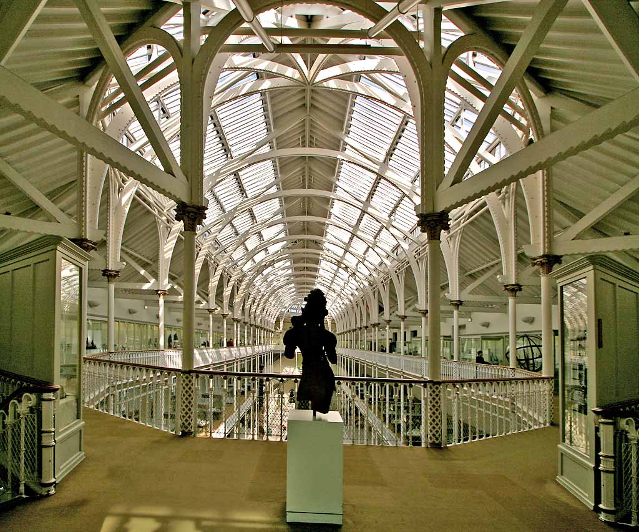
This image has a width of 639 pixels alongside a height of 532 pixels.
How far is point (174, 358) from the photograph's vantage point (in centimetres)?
1964

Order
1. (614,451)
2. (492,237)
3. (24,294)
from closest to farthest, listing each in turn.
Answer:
(614,451), (24,294), (492,237)

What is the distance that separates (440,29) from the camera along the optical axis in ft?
29.8

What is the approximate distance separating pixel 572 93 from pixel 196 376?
9328 mm

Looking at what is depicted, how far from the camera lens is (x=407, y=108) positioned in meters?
14.0

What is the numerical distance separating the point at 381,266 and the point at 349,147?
1450 centimetres

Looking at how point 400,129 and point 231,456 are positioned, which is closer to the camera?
point 231,456

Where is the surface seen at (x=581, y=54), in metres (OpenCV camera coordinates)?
(4.29, -3.47, 8.12)

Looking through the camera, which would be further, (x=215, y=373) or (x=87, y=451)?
(x=215, y=373)

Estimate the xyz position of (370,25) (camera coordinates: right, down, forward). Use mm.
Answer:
(1144, -5413, 11141)

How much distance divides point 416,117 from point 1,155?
8.65 meters

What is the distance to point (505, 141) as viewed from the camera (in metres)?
11.8

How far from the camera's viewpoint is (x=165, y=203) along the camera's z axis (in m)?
20.2

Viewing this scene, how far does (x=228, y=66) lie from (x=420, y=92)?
595 centimetres

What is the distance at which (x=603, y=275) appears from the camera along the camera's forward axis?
5.52 meters

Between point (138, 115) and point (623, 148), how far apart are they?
925 cm

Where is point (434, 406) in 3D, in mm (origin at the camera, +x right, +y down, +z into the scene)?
(1959, 2396, 8469)

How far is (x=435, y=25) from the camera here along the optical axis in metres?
9.00

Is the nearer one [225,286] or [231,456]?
[231,456]

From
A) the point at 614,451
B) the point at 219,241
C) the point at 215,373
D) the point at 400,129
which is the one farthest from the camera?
the point at 219,241

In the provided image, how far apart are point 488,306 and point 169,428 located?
901 inches

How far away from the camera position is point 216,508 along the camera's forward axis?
16.2ft

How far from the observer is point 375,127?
60.8 ft
